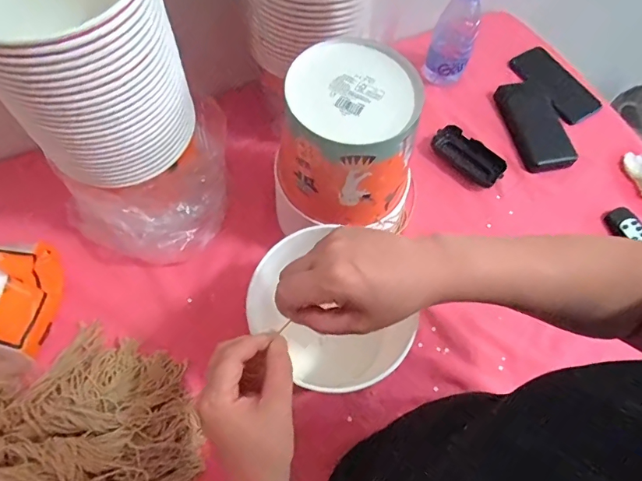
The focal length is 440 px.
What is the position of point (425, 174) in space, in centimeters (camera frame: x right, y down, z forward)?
(15.1, -9.6, 64.0)

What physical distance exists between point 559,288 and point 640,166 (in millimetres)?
468

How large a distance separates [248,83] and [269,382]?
0.439 meters

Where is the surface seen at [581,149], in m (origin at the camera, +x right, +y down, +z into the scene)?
(0.389, -0.136, 0.657)

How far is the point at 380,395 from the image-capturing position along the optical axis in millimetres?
516

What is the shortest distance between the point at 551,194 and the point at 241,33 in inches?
19.05

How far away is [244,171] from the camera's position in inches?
24.47

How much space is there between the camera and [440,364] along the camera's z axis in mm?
528

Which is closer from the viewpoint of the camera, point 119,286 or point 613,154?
point 119,286

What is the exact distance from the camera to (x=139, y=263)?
55.7 cm

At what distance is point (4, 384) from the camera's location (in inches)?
19.03

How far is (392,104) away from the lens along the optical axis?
0.419 meters

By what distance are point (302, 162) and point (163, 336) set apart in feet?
0.915

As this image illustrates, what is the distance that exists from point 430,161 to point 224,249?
0.320 metres

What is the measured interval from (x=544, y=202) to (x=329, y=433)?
0.436 meters

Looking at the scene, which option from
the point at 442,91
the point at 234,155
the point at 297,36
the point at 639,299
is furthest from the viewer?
the point at 442,91

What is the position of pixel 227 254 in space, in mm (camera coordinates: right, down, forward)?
(-123, 18, 576)

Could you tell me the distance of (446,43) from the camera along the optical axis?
653mm

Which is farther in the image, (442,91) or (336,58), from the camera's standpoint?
(442,91)

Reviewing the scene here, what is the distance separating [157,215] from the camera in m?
0.516

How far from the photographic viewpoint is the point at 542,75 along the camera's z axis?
70.4cm

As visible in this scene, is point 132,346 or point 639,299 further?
point 132,346

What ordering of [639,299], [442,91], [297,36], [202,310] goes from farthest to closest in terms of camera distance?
[442,91] > [202,310] > [297,36] > [639,299]
